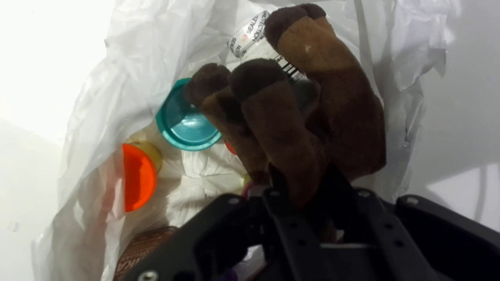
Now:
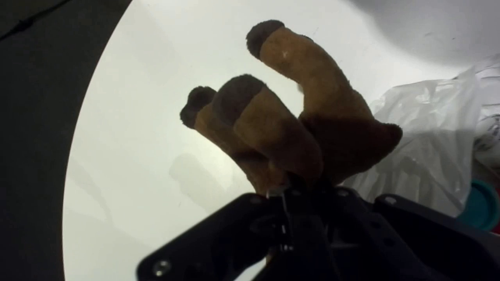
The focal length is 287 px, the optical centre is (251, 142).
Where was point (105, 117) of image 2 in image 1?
out of view
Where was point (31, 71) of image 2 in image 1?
out of view
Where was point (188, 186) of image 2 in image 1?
out of view
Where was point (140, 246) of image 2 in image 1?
out of view
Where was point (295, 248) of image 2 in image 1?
on the gripper
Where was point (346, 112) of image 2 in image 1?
moved
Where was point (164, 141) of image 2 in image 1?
out of view
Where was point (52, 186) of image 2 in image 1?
out of view
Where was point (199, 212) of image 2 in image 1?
out of view
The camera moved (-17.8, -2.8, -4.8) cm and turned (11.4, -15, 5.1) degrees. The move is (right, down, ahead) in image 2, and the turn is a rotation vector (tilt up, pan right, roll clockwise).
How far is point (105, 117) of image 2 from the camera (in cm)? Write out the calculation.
Same point in image 1: out of view, so can't triangulate
Estimated depth ≈ 37.5 cm
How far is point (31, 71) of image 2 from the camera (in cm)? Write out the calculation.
Same point in image 1: out of view, so can't triangulate
Estimated depth ≈ 121.3 cm
